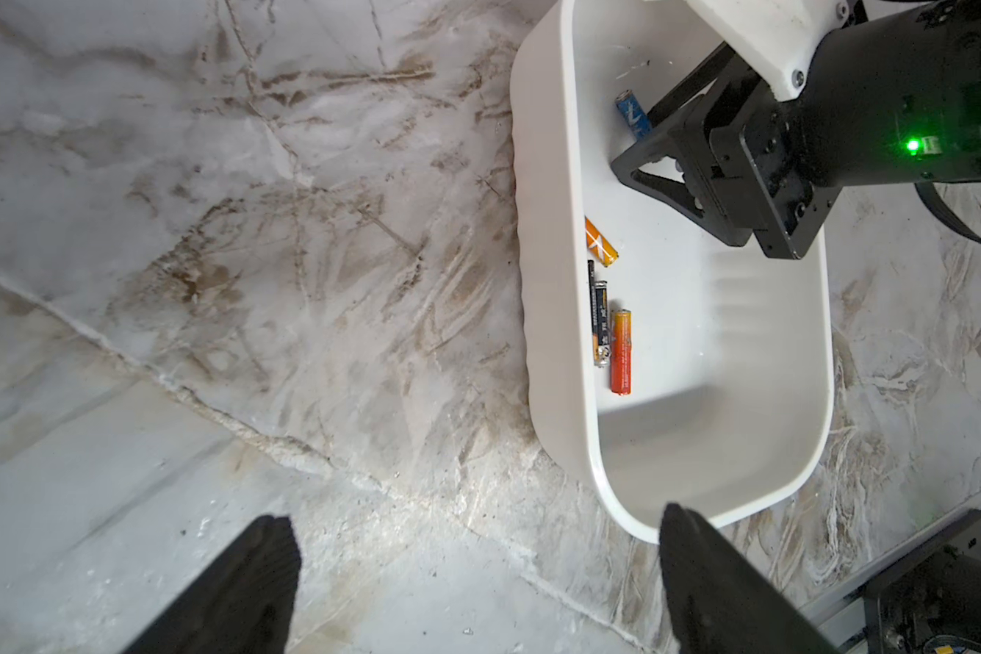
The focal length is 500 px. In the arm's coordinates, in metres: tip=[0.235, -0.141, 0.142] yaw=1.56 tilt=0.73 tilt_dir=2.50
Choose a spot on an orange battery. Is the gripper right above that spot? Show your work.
Orange battery: pixel (622, 336)
Going straight down, the gripper lands at: (334, 412)
Error right in the picture ≈ 0.150 m
Error up in the picture ≈ 0.028 m
Picture right, in the arm's axes = (cos(yaw), sin(yaw)) = (cos(1.56), sin(1.56)) = (0.011, 1.000)
Picture up, in the arm's axes = (-sin(yaw), cos(yaw)) = (-1.000, 0.011)
Move = error right · picture right + error up · picture up = 0.150 · (0.011, 1.000) + 0.028 · (-1.000, 0.011) = (-0.026, 0.150) m
Target = tip + move = (0.235, -0.141) + (-0.026, 0.150) = (0.209, 0.009) m
Length of the move = √((-0.026)² + 0.150²) = 0.152 m
Lined up (within 0.02 m)? 0.152 ≥ 0.02, so no
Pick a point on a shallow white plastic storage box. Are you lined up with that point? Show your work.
Shallow white plastic storage box: pixel (715, 436)
Going straight down, the gripper lands at: (334, 412)
Error right in the picture ≈ 0.215 m
Error up in the picture ≈ -0.029 m
Picture right, in the arm's axes = (cos(yaw), sin(yaw)) = (cos(1.56), sin(1.56)) = (0.011, 1.000)
Picture up, in the arm's axes = (-sin(yaw), cos(yaw)) = (-1.000, 0.011)
Move = error right · picture right + error up · picture up = 0.215 · (0.011, 1.000) + (-0.029) · (-1.000, 0.011) = (0.031, 0.215) m
Target = tip + move = (0.235, -0.141) + (0.031, 0.215) = (0.266, 0.074) m
Length of the move = √(0.031² + 0.215²) = 0.217 m
Lined up (within 0.02 m)? 0.217 ≥ 0.02, so no
